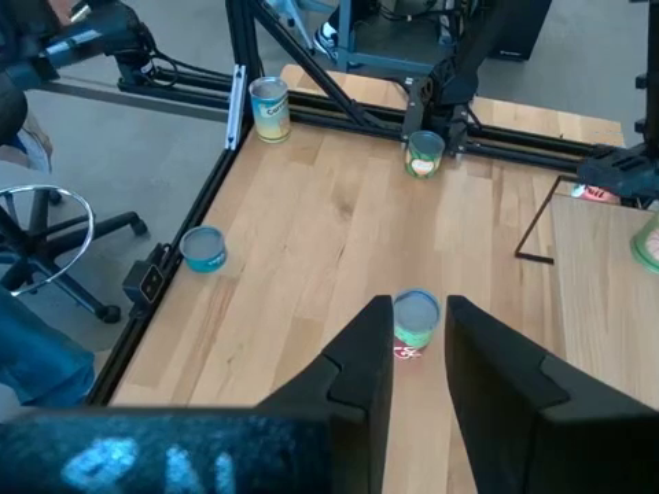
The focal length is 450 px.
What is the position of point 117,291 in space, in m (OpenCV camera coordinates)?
(-0.733, 0.155, 1.598)

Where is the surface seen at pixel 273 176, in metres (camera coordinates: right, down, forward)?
(-0.098, -0.127, 0.807)

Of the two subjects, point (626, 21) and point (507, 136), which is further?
point (626, 21)

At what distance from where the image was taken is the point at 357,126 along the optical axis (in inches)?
34.19

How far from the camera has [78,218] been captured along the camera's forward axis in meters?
1.617

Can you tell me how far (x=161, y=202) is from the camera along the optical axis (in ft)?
6.021

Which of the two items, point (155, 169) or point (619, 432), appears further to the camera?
point (155, 169)

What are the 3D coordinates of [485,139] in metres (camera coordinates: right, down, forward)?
(0.312, -0.215, 0.859)

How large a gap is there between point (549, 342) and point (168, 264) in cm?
57.2

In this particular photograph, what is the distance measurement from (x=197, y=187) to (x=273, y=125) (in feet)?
3.771

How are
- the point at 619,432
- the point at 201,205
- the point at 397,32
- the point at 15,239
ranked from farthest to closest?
the point at 397,32
the point at 15,239
the point at 201,205
the point at 619,432

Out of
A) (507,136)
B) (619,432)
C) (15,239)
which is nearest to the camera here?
(619,432)

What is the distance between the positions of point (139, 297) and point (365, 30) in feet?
6.624

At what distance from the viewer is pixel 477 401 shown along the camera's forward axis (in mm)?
80

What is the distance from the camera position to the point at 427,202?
773 millimetres

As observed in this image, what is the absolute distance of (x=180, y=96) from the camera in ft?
3.009

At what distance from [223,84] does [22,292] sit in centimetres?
116.8

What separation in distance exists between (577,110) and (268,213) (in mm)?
2126

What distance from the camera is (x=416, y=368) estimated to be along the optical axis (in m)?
0.596

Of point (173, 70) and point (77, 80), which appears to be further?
point (77, 80)

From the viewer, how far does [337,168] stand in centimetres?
82.1

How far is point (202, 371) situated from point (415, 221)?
40.4cm

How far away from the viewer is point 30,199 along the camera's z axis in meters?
1.741
